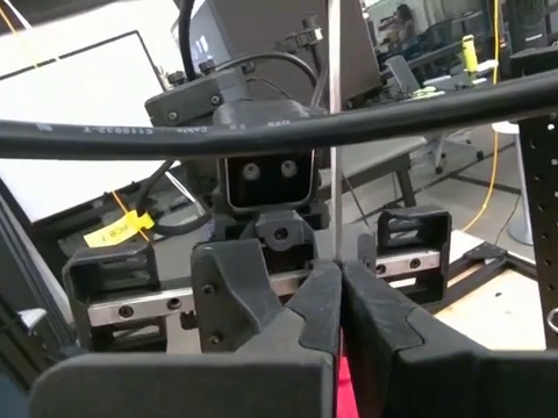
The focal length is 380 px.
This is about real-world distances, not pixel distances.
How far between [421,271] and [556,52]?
0.546 ft

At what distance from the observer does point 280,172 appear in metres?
0.188

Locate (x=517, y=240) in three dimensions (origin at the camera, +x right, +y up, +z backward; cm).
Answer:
(126.8, -17.0, -188.9)

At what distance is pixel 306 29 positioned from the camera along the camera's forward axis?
1250 millimetres

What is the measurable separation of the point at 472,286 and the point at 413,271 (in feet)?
1.826

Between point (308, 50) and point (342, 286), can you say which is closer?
point (342, 286)

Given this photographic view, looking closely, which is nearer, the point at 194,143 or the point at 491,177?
the point at 194,143

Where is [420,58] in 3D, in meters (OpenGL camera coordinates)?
(1.309, 1.391, -3.365)

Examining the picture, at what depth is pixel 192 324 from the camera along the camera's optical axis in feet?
0.576

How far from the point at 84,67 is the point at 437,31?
3027 mm

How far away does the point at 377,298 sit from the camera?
0.249 feet

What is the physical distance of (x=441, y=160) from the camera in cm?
332.4

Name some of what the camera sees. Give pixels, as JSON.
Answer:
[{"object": "thin metal shaft", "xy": [334, 226]}]

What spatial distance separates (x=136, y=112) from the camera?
9.728 feet

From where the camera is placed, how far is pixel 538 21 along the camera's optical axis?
1.649 m

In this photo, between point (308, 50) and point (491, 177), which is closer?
point (308, 50)

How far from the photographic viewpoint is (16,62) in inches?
113.32

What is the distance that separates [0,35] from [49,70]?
392mm
